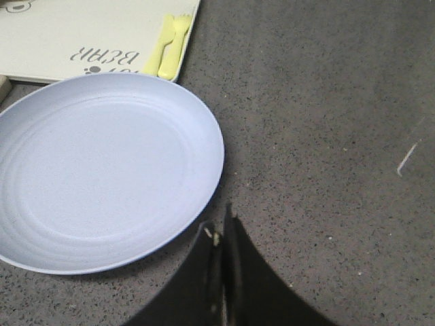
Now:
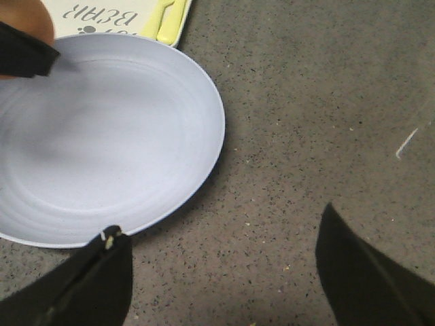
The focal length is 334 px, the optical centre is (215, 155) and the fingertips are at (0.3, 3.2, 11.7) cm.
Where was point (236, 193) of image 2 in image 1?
[238, 215]
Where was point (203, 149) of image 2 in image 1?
[204, 175]
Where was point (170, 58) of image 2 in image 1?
[170, 92]
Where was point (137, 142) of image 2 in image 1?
[142, 172]
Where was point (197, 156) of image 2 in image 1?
[199, 181]
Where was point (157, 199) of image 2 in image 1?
[162, 224]
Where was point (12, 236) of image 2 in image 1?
[27, 265]
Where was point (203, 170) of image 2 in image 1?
[205, 194]
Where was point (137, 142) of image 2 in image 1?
[142, 171]
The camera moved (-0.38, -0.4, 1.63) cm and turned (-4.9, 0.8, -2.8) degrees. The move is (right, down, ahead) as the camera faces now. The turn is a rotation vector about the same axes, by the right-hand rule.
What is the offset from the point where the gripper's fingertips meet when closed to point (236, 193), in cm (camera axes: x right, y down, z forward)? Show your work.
In image 1: (238, 215)
Lens distortion: small
With the camera's turn undone = (238, 215) rotated by (4.9, -0.8, 2.8) degrees = (231, 187)
Parallax in y = 187 - 193 = -6 px, too small to triangulate
Estimated depth ≈ 28.7 cm
Right of the camera = (x - centre x) * depth / focal length = (236 - 215) * 28.7 / 334 = 1.8 cm
Down from the camera = (y - centre y) * depth / focal length = (193 - 155) * 28.7 / 334 = 3.3 cm
From the fingertips = (right, down, depth) - fingertips = (1.8, 3.3, 28.7) - (0.3, 3.2, 11.7) = (1.5, 0.1, 17.0) cm
Would the fingertips close on that exact spot? no
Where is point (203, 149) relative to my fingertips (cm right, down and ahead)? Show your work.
In image 1: (204, 175)
Lens distortion: small
With the camera's turn undone = (204, 175) rotated by (4.9, -0.8, 2.8) degrees = (199, 146)
Parallax in x = 199 - 203 = -4 px, too small to triangulate
Estimated depth ≈ 28.9 cm
Right of the camera = (x - centre x) * depth / focal length = (203 - 215) * 28.9 / 334 = -1.0 cm
Down from the camera = (y - centre y) * depth / focal length = (149 - 155) * 28.9 / 334 = -0.5 cm
From the fingertips = (right, down, depth) - fingertips = (-1.0, -0.5, 28.9) - (0.3, 3.2, 11.7) = (-1.3, -3.7, 17.2) cm
Would the fingertips close on that exact spot? no
